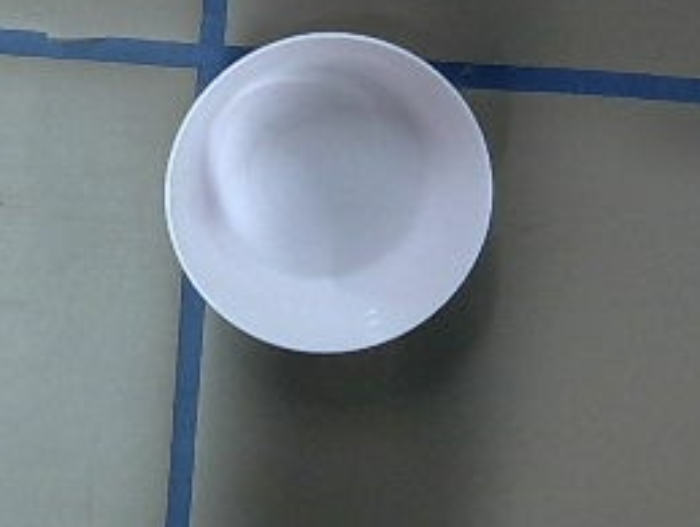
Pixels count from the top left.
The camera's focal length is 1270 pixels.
**How far back from the lens is the point at (6, 304)? Answer in inches.**
19.7 in

**distance camera the point at (120, 117)
Answer in inches.**
18.9 in

**how far away is the point at (239, 344) from the camera in this shot
Answer in inches.**
20.3 in

**Is distance camera to the point at (679, 112) smaller than 47 in? True or false?**
true

**How far is the point at (239, 344) away from the point at (82, 44)? Answer in inches.**
5.4 in

**Camera-to-point at (341, 25) range? Answer in inches.**
18.9 in

**For this image, determine the depth of the point at (79, 255). Answer in inches.**
19.5 in

